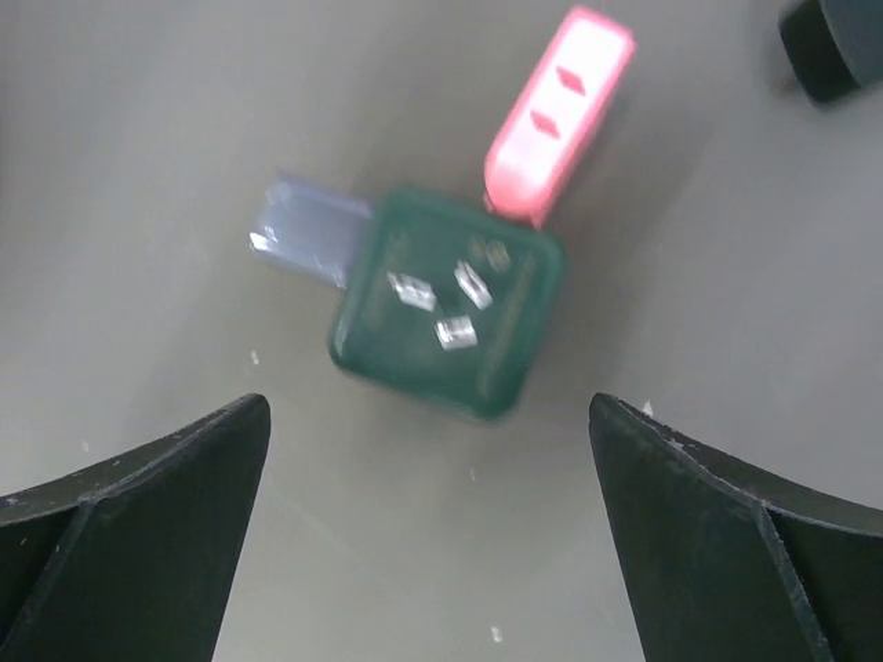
If the hand sits mid-frame, which side of it, left or right, has less room to spare because of the grey-blue plug? left
Using pixel coordinates with the origin at the top-left corner, does the dark green socket cube at (442, 324) have a larger x value than the grey-blue plug? yes
